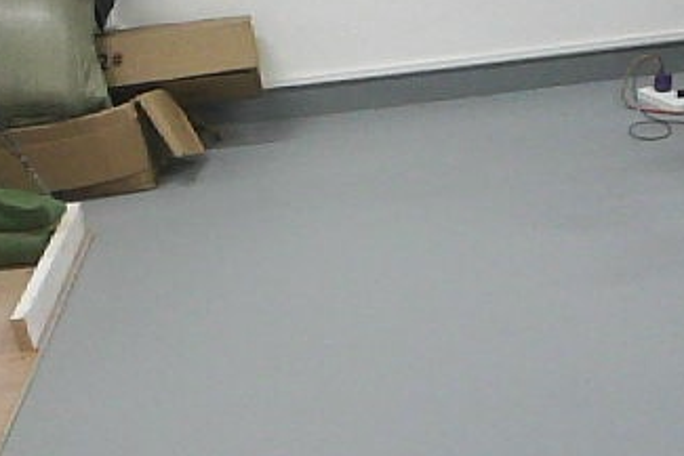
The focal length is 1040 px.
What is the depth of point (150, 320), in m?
2.24
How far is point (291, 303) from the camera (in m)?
2.24
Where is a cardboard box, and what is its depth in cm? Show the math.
Location: (203, 61)
Edges: (175, 25), (184, 104)
Size in the image = sqrt((184 - 175)^2 + (104 - 25)^2) = 80 px
Real size: about 23.0 cm
Distance from the camera = focal length * real size / size in the image = 1040 * 23.0 / 80 = 299.0 cm
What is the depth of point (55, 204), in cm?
254.8
